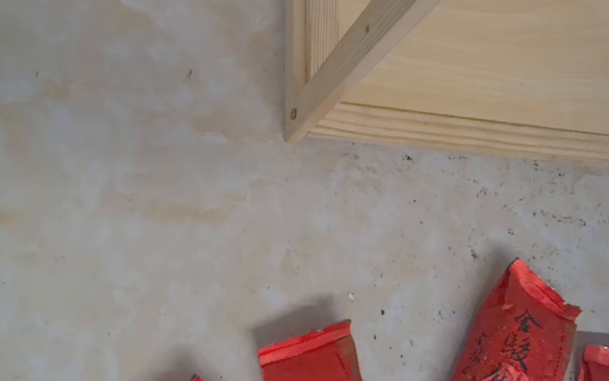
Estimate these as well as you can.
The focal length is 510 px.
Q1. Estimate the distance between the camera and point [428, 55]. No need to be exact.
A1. Approx. 34 cm.

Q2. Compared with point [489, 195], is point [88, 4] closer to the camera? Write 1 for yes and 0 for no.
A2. 1

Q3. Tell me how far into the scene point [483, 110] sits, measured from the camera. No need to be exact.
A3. Approx. 34 cm.

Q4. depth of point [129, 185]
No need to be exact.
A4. Approx. 27 cm.

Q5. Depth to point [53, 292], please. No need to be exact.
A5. Approx. 25 cm.

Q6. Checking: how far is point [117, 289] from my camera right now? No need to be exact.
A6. Approx. 26 cm.

